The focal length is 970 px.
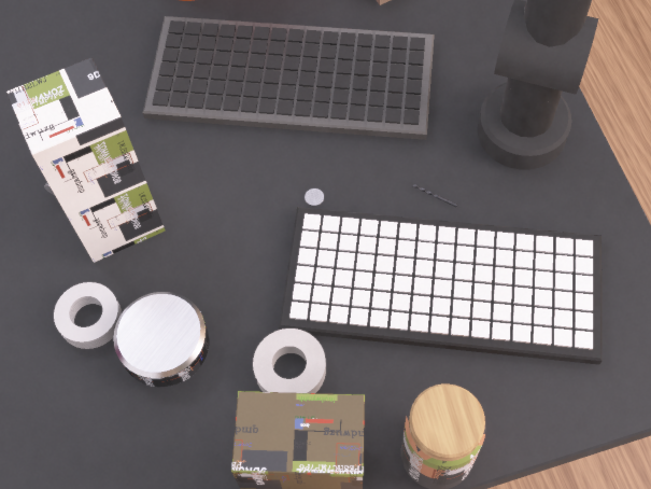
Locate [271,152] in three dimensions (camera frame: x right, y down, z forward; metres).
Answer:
(-0.056, -0.096, 1.015)

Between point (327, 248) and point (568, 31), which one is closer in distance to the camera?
point (568, 31)

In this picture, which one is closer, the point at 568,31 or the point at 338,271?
the point at 568,31

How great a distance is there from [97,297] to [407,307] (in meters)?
0.295

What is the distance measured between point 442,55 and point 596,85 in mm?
891

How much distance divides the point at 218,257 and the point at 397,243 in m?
0.177

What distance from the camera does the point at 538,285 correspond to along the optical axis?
3.022 ft

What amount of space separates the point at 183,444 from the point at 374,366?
19.0 centimetres

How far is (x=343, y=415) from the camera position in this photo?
0.731 m

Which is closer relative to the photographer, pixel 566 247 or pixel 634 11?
pixel 566 247

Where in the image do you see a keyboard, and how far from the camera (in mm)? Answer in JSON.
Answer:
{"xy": [292, 78], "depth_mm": 1035}

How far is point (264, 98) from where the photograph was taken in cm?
102.8

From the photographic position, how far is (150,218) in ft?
3.094

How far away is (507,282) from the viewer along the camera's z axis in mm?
923

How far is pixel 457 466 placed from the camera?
77.8 centimetres

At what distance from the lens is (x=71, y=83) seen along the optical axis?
0.809m

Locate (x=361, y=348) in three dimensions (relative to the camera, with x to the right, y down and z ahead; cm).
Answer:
(3.4, 9.8, 91.7)

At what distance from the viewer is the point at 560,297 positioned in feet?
3.002
